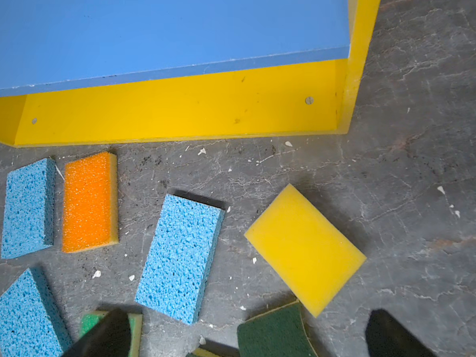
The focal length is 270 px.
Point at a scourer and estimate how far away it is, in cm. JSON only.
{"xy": [315, 259], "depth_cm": 25.5}
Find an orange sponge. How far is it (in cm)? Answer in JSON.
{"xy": [91, 172], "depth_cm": 36.0}
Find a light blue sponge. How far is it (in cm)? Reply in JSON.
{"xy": [174, 277], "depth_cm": 30.2}
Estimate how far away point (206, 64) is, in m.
0.202
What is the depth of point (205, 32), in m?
0.209
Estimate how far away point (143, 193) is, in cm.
35.5
